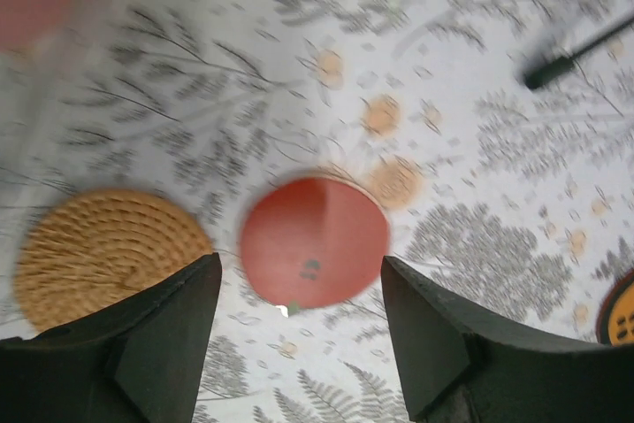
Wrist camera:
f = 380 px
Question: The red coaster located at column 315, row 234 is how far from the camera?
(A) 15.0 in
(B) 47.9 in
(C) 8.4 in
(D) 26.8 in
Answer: C

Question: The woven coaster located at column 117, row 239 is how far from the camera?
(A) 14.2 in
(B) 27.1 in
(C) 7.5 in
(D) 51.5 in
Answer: C

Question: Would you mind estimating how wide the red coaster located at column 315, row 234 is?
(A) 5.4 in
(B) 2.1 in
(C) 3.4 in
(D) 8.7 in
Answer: C

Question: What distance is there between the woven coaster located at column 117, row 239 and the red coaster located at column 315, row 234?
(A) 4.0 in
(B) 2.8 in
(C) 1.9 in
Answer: A

